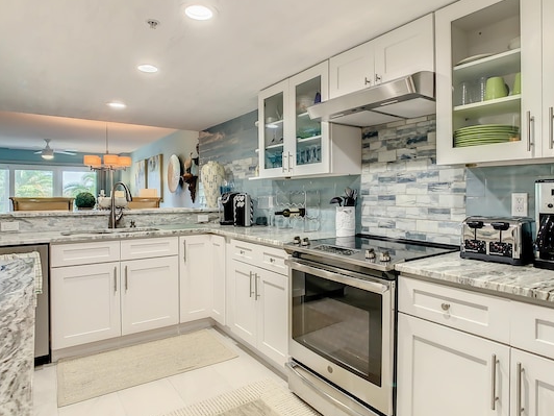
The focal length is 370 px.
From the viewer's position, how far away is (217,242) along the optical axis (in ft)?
10.9

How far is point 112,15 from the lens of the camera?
74.9 inches

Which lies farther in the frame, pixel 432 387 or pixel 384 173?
pixel 384 173

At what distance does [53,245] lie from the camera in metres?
2.79

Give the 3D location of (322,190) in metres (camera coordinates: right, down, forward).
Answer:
(0.38, -0.15, 3.04)

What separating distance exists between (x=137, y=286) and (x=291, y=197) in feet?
4.94

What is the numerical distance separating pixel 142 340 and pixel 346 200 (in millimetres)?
2085

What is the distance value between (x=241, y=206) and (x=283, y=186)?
48 centimetres

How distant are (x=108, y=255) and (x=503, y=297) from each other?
8.96 ft

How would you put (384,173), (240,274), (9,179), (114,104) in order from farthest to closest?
(9,179) → (114,104) → (240,274) → (384,173)

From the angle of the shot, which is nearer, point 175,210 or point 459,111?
point 459,111

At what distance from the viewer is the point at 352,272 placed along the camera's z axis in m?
1.81

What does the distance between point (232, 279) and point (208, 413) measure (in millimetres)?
1083

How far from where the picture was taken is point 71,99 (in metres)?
3.44

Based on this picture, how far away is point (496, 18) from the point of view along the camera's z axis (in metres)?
1.67

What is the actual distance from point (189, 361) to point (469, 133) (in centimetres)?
242

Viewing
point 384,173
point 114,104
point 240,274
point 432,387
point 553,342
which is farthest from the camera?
point 114,104

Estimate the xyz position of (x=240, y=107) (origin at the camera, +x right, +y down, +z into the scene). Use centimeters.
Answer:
(-37, -102, 378)

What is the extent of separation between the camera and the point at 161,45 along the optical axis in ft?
7.42

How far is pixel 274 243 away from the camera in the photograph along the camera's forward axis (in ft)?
7.94

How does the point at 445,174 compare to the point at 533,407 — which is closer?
the point at 533,407

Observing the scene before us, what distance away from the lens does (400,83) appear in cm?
172

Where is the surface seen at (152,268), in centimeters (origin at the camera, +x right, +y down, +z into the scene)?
(-104, 51, 316)
